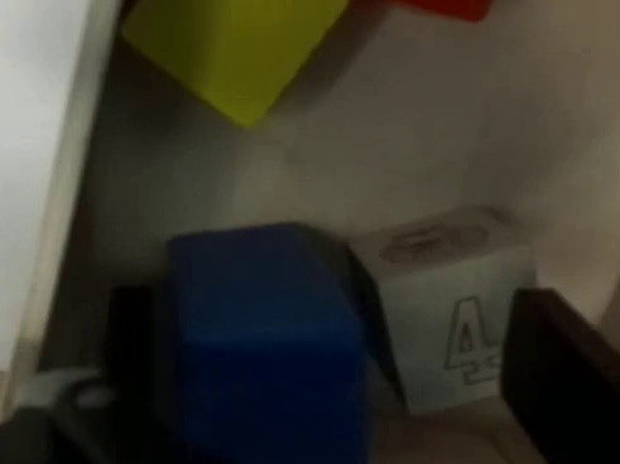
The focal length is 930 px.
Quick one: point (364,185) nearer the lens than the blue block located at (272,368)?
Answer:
No.
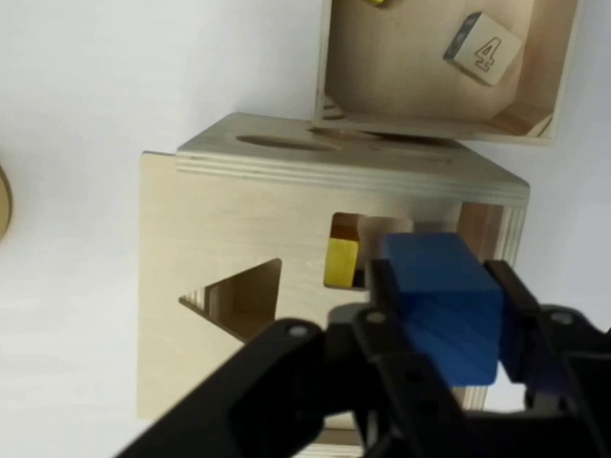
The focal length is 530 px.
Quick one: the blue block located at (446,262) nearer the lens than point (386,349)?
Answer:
No.
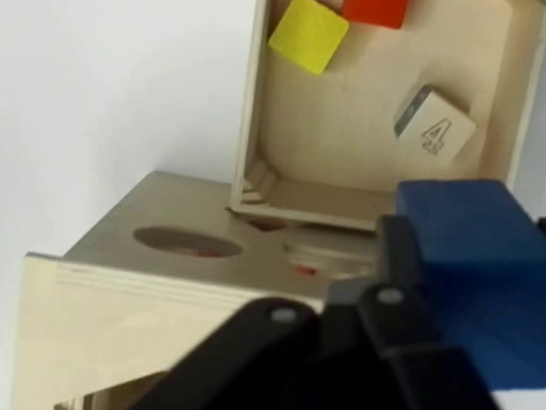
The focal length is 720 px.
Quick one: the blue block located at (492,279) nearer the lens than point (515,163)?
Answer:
Yes.
